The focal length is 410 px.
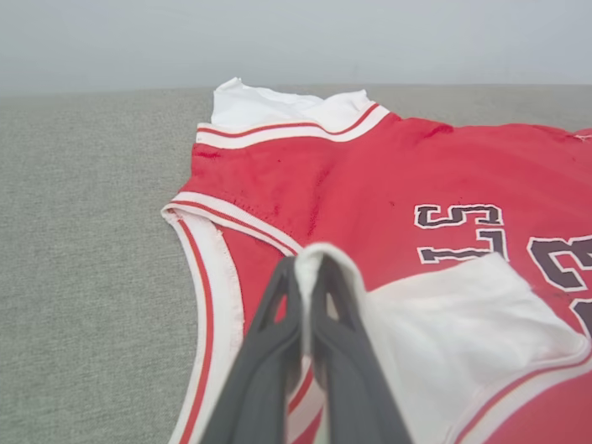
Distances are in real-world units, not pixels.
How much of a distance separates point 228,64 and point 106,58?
0.486ft

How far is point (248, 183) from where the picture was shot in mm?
284

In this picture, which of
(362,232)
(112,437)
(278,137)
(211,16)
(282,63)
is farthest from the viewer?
(282,63)

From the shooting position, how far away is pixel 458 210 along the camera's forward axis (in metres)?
0.292

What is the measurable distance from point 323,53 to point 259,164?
34.8 centimetres

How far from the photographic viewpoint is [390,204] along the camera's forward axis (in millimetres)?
290

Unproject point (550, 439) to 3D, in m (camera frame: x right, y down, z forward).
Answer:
(0.124, 0.106, 0.185)

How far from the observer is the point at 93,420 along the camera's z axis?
0.177 metres

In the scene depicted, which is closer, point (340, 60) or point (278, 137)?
point (278, 137)

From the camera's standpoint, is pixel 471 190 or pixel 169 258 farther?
pixel 471 190

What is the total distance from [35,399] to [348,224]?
191 mm

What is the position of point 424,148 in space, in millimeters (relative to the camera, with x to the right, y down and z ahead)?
(109, -63, 342)

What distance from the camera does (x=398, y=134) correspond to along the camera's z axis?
34.3 centimetres

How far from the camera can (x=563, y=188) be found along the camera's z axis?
12.85 inches

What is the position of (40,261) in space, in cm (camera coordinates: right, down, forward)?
(-14.1, 2.2, 23.2)

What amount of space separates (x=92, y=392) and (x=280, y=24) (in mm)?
489

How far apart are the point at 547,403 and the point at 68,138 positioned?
14.06 inches

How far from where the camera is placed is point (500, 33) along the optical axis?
627 millimetres

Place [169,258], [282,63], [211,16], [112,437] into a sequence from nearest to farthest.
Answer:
1. [112,437]
2. [169,258]
3. [211,16]
4. [282,63]

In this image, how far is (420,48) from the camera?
61.1 centimetres

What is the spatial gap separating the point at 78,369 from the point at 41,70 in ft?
1.466

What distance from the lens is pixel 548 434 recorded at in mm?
185

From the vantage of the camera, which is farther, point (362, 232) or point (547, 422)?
point (362, 232)
